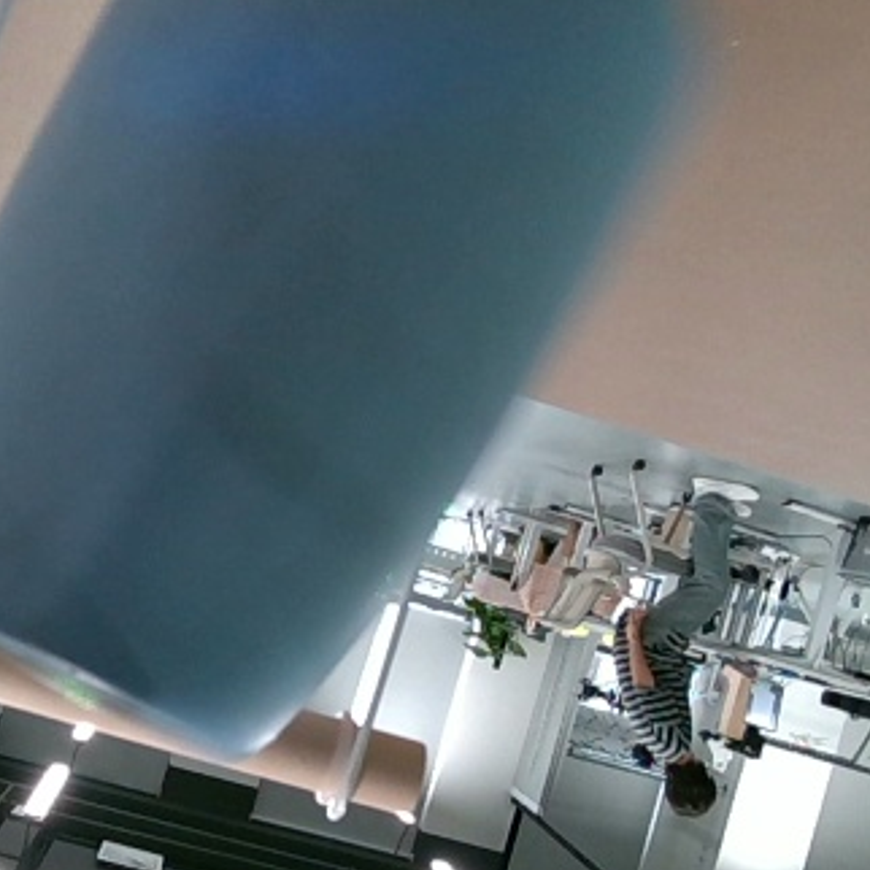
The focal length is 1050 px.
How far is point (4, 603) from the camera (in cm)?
12.1
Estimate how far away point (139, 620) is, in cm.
12.0
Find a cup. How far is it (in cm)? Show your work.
Position in the image: (293, 282)
Endpoints: (43, 124), (520, 384)
Span in the image = √((520 - 43)² + (384 - 124)²) = 543 px
Real span ≈ 6.5 cm
Distance from the camera = focal length · real span / span in the image = 1050 · 6.5 / 543 = 12.6 cm
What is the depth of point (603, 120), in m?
0.119
